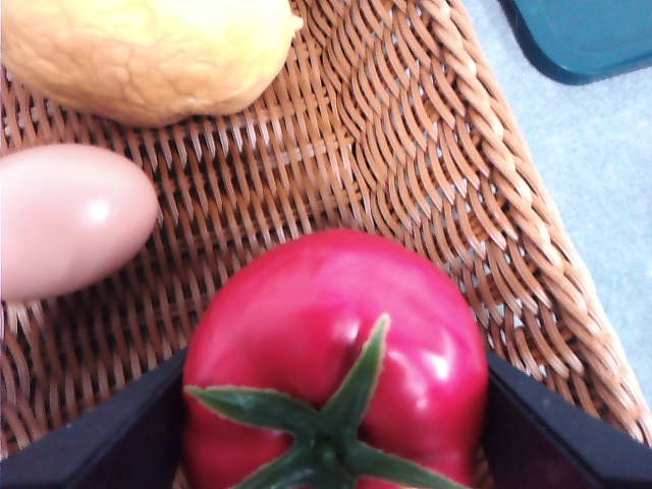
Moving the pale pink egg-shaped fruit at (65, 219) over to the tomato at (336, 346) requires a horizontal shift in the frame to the right.
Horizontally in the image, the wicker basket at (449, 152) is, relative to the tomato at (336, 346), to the right.
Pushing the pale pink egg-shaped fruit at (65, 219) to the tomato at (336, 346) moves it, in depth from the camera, closer
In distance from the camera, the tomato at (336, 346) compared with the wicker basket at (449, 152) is closer.
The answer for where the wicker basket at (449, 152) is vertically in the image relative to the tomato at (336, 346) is up.
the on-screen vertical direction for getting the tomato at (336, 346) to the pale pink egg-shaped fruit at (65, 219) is up
